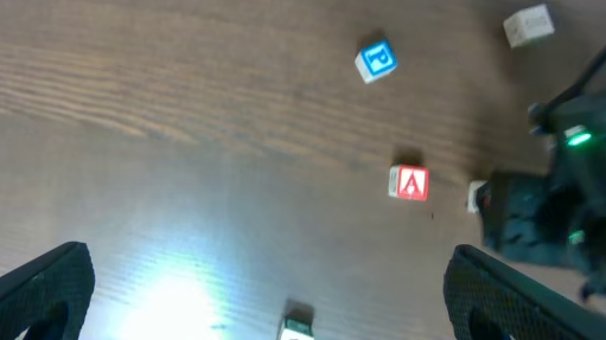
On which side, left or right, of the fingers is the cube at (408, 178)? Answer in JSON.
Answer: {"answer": "right"}
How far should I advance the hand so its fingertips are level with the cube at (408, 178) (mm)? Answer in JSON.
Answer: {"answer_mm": 245}
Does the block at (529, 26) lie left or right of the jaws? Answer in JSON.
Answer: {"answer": "right"}
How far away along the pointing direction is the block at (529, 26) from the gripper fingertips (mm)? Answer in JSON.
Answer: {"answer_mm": 324}
